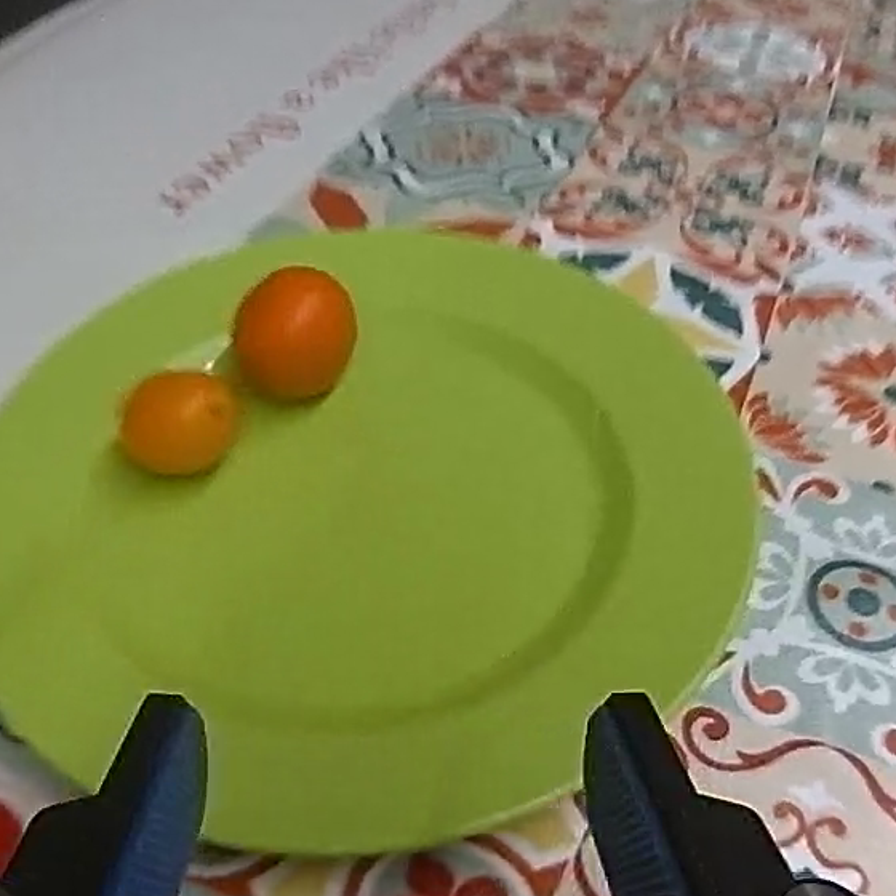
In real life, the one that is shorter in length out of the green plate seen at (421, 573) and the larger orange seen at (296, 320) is the larger orange.
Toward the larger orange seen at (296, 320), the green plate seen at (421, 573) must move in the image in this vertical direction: up.
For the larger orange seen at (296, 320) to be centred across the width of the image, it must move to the right.
